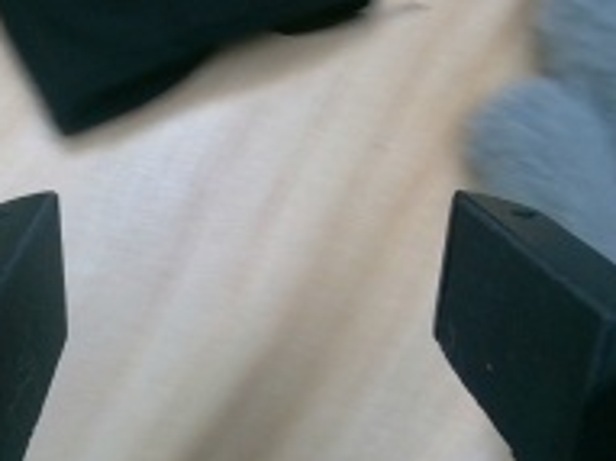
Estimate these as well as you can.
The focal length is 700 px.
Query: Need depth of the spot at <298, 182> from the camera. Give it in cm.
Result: 17.5
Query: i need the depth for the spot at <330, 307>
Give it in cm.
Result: 16.3
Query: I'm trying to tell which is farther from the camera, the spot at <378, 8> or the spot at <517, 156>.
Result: spot at <378, 8>
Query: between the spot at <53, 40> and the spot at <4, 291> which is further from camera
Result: spot at <53, 40>
